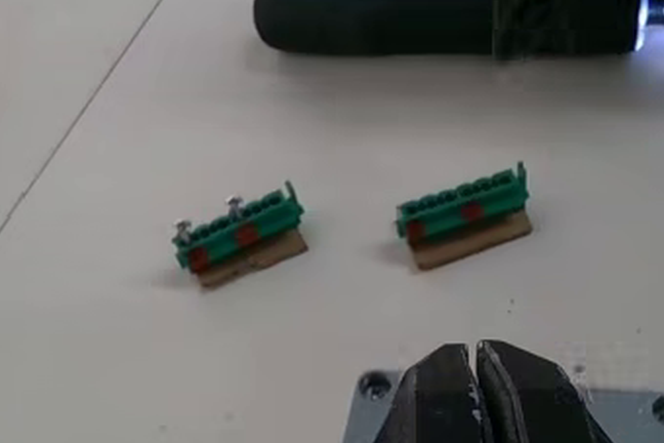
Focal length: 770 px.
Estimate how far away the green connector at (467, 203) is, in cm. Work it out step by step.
True span ≈ 4.8 cm
Endpoints: (396, 229), (525, 184)
Span in pixels = √((525 − 396)² + (229 − 184)²) = 137 px
Distance = focal length × true span ÷ span in pixels = 770 × 4.8 ÷ 137 = 27.0 cm
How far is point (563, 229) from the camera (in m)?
0.279
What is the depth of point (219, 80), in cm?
35.8
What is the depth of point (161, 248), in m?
0.296
